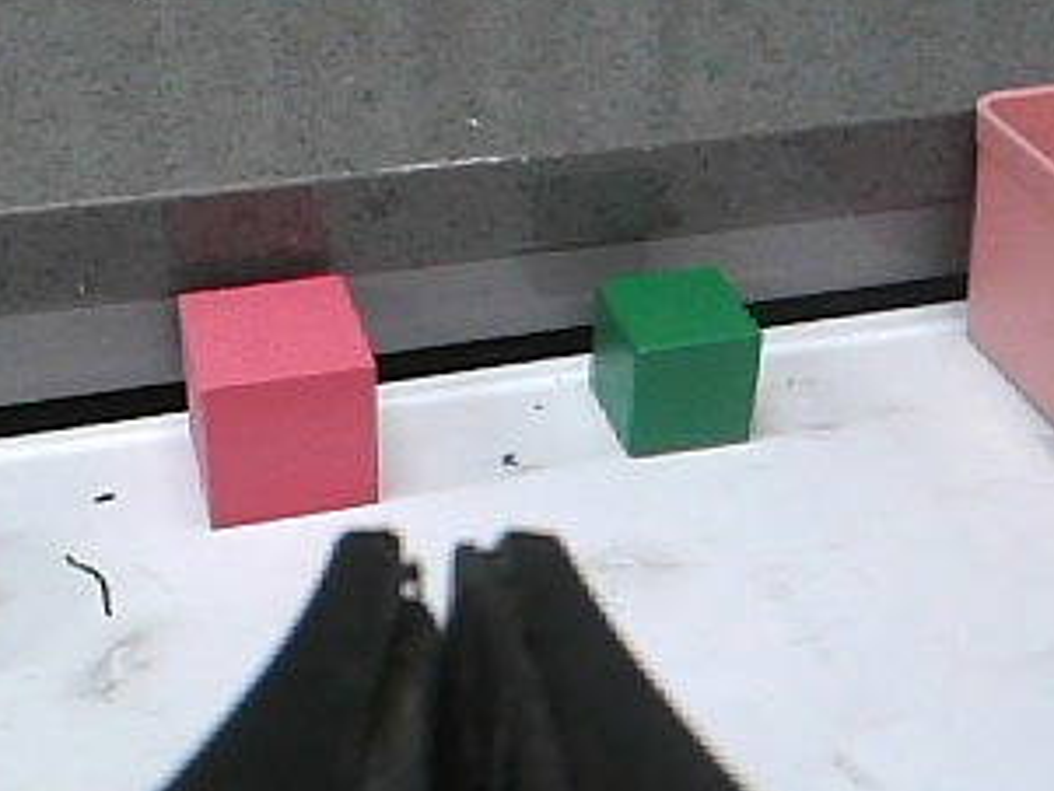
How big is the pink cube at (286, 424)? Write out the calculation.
Physical size: about 8.0 cm
Edge pixels: (268, 286), (298, 512)
Apparent size = sqrt((298 - 268)^2 + (512 - 286)^2) = 228 px
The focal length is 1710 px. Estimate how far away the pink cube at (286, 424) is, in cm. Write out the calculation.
Depth = focal length * physical size / apparent size = 1710 * 8.0 / 228 = 60.0 cm
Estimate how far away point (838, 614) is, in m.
0.561
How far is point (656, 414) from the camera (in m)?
0.621
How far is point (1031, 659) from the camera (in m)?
0.543
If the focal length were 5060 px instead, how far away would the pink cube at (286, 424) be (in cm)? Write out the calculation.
Depth = focal length * physical size / apparent size = 5060 * 8.0 / 228 = 177.5 cm
